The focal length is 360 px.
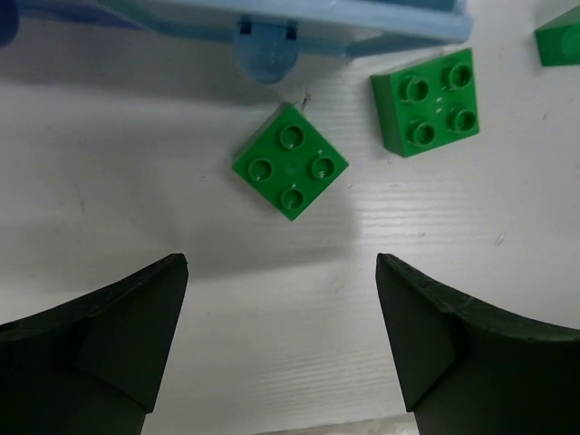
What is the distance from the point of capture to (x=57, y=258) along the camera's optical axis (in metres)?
0.150

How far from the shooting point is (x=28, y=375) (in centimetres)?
6.4

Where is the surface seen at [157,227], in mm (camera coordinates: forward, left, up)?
(151, 58, -2)

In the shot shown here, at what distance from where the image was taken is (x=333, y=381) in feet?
0.645

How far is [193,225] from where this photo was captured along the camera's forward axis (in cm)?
15.3

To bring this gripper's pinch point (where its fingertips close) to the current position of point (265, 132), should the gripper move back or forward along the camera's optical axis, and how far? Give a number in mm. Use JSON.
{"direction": "back", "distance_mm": 25}

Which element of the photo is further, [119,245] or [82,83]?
[119,245]

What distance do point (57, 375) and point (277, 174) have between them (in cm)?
8.8

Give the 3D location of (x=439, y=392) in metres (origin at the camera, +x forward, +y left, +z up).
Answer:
(0.086, -0.036, -0.041)

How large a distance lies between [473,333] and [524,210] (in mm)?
132

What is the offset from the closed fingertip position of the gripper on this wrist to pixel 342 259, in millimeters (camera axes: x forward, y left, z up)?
(19, -29, -1)

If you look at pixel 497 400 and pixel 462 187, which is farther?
pixel 462 187

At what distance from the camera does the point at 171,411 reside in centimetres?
19.0

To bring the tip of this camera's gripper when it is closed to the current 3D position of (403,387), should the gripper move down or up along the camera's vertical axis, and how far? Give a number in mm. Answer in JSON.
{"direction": "down", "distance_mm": 37}

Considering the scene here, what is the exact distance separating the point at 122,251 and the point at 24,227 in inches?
1.53

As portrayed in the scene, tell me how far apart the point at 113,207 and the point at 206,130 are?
5.0 centimetres

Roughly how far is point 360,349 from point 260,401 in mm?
62

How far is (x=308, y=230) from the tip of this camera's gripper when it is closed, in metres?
0.021

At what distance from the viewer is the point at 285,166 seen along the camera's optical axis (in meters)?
0.129

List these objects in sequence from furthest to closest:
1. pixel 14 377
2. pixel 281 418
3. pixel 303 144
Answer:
pixel 281 418, pixel 303 144, pixel 14 377

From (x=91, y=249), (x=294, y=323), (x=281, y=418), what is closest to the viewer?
(x=91, y=249)

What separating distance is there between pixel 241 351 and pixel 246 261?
52mm

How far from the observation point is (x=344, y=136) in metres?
0.147

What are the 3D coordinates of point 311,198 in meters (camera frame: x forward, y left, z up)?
(0.135, -0.007, 0.009)

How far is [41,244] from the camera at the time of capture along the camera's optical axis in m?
0.147

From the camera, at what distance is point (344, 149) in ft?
0.490
